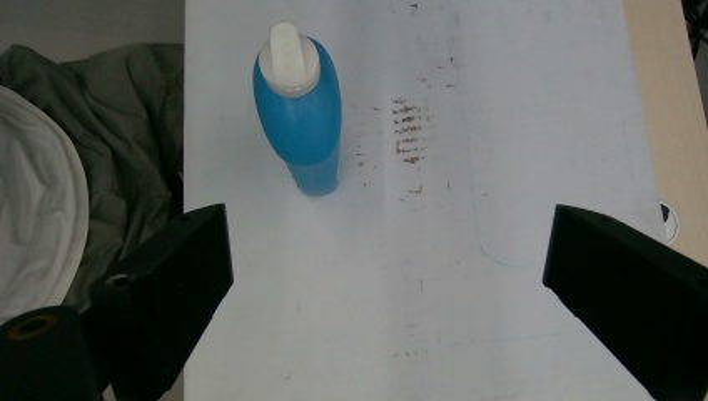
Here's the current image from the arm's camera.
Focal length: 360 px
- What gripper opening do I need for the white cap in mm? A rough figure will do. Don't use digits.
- Thirty-five millimetres.
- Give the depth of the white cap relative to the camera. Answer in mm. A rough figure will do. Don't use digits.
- One hundred ninety-three millimetres.
